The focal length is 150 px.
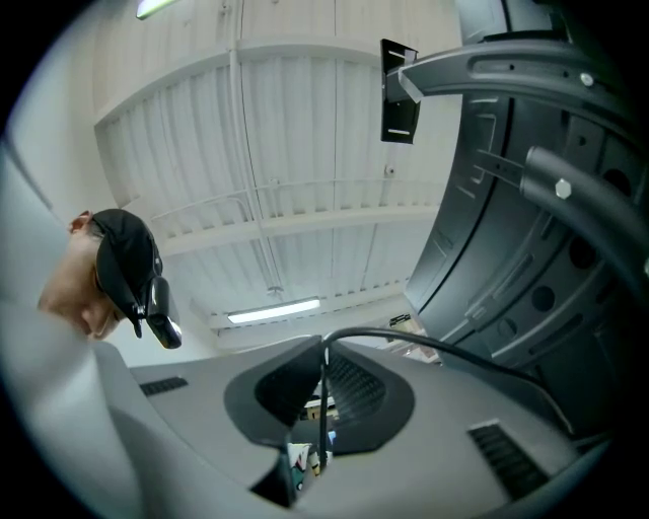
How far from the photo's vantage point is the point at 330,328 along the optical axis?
268.9 cm

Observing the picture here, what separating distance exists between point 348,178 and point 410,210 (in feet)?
3.027

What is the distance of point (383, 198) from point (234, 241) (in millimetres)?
1762

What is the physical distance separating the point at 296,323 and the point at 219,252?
186.1 cm

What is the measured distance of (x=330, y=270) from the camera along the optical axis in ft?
7.256

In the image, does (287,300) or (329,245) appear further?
(287,300)

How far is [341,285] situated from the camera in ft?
8.231

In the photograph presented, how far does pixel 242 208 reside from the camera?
144.4 centimetres

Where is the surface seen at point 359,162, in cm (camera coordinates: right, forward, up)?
(35.8, 139.0, 96.2)

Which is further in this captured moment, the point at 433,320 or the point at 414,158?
the point at 414,158

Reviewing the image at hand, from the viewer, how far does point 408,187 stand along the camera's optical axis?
5.458 ft

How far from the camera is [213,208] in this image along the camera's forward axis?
1.358 m

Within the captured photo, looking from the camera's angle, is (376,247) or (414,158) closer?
(414,158)

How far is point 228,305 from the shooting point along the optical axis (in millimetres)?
2292

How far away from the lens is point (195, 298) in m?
2.015

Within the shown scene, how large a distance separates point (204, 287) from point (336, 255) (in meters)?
2.014

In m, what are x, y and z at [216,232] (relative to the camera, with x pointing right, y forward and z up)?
(-1.154, 1.437, 0.267)

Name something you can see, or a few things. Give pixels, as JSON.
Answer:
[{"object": "thin black cable", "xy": [325, 390]}]
